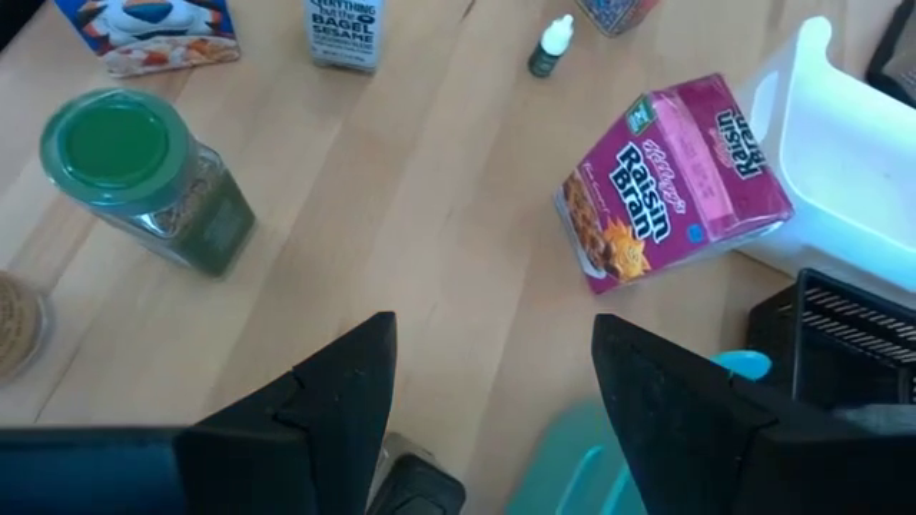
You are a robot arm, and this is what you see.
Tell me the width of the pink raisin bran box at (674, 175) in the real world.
I'd estimate 0.072 meters.

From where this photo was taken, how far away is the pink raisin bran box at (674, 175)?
0.193 meters from the camera.

